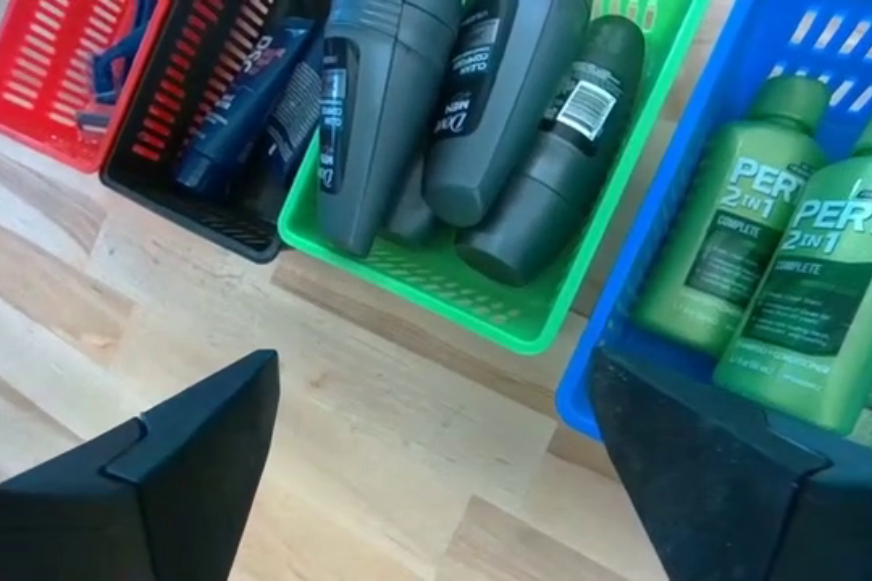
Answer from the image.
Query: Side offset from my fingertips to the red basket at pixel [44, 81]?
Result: Left: 223 mm.
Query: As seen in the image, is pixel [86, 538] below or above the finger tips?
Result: Below.
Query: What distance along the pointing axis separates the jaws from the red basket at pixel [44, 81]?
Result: 241 mm.
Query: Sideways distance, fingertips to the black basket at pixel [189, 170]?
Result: Left: 115 mm.
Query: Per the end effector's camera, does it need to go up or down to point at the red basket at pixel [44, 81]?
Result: Up.
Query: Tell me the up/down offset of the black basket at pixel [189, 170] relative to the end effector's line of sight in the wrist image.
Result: Up: 21 mm.
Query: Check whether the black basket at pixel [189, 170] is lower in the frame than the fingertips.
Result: No.
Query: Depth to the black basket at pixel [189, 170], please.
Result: 262 mm.
